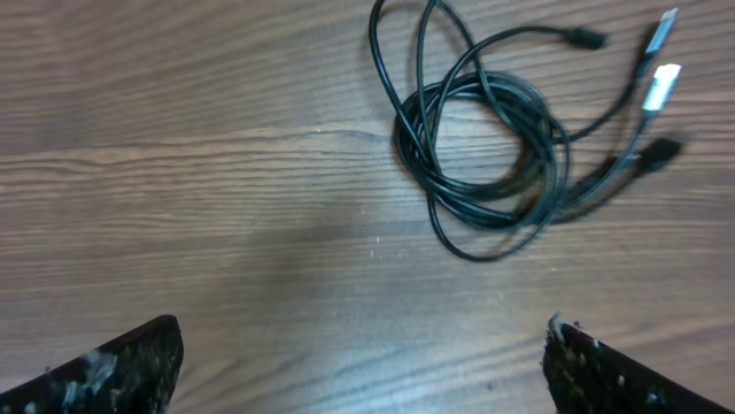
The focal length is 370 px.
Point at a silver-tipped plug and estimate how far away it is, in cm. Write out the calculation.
Location: (667, 70)
Edges: (653, 110), (670, 64)
Apparent size = sqrt((670 - 653)^2 + (110 - 64)^2) = 49 px
True size ≈ 3.0 cm
Distance = focal length * true size / apparent size = 370 * 3.0 / 49 = 22.7 cm
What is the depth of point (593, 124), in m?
0.264
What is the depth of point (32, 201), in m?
0.268
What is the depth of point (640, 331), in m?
0.272
